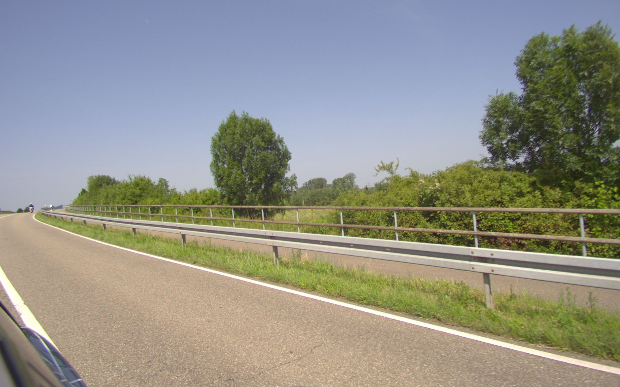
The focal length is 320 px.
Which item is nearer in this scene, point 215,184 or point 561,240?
point 561,240

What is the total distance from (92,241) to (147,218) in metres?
7.68

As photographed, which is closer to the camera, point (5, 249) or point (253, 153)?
point (5, 249)

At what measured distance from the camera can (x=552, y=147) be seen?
26.3ft

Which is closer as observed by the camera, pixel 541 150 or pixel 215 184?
pixel 541 150

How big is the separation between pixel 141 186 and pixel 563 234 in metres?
28.8

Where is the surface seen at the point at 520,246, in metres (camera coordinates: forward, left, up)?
(7.92, -5.30, -1.29)

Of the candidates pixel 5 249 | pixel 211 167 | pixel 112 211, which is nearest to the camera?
pixel 5 249

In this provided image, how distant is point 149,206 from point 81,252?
13092 millimetres

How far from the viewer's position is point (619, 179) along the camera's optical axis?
6.93 metres

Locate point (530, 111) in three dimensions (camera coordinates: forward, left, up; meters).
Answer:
(8.18, -5.71, 2.01)

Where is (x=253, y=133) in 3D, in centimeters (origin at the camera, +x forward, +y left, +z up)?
(1778, 286, 314)

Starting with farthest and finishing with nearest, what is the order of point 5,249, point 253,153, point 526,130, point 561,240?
point 253,153 → point 5,249 → point 526,130 → point 561,240

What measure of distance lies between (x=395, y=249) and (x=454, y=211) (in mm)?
1906

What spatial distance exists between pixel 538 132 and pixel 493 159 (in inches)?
66.3

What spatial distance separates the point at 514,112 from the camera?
8.31 m

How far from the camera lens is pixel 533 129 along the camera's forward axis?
7.67 m

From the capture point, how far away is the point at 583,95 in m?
7.22

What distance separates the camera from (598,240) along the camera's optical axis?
6331 mm

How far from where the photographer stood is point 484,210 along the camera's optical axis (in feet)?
25.8

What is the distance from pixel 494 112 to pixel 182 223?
1684 cm

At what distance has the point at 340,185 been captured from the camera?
1192 centimetres

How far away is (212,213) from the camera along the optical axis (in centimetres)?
1768
